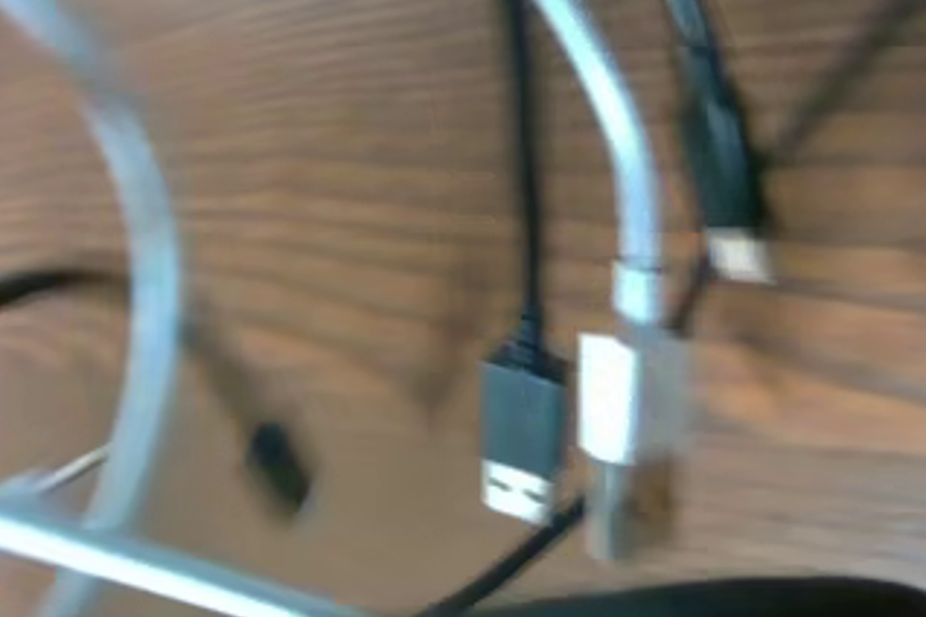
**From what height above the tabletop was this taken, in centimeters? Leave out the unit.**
18.9

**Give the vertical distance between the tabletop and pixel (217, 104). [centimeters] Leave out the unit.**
0.0

